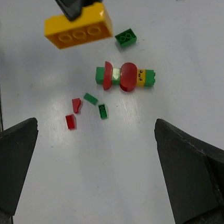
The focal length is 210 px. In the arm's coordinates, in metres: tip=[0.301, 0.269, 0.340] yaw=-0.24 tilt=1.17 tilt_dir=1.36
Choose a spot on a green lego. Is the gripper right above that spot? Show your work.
Green lego: at (125, 37)
Spot straight below the gripper: (112, 148)
Error right in the image ≈ 0.038 m
Error up in the image ≈ 0.272 m
Image right, in the arm's axes = (cos(yaw), sin(yaw)) = (cos(-0.24), sin(-0.24)) = (0.971, -0.238)
Image up, in the arm's axes = (-sin(yaw), cos(yaw)) = (0.238, 0.971)
Move = error right × image right + error up × image up = 0.038 × (0.971, -0.238) + 0.272 × (0.238, 0.971) = (0.102, 0.255) m
Goal = tip + move = (0.301, 0.269) + (0.102, 0.255) = (0.403, 0.524) m
Distance to move = √(0.102² + 0.255²) = 0.275 m
Lined up (within 0.02 m)? 0.275 ≥ 0.02, so no
